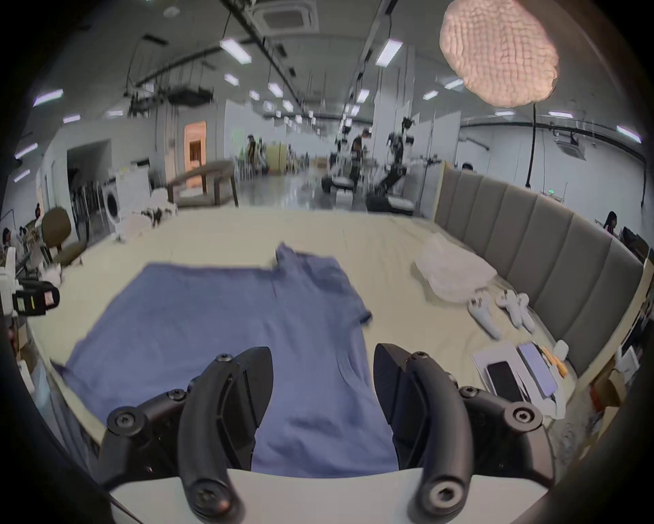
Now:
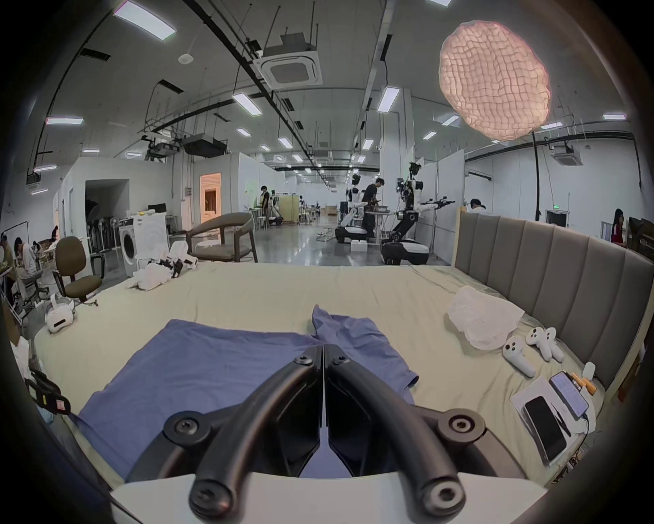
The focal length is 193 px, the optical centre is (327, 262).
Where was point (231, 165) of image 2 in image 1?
[217, 113]
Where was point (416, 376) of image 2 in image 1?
[369, 314]
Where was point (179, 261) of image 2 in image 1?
[159, 210]
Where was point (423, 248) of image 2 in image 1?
[408, 204]
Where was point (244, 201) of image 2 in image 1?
[230, 151]
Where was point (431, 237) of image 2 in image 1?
[419, 195]
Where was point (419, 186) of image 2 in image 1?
[409, 141]
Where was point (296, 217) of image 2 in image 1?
[283, 166]
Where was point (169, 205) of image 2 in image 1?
[152, 159]
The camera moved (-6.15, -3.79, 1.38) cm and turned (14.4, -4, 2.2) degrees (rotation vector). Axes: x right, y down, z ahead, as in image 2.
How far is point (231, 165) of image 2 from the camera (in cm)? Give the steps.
In image 1: (217, 113)
Lens distortion: too large to triangulate
Depth by eye ≈ 618.3 cm
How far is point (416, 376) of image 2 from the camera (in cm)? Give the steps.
In image 1: (369, 314)
Lens distortion: too large to triangulate
Depth by eye ≈ 31.6 cm
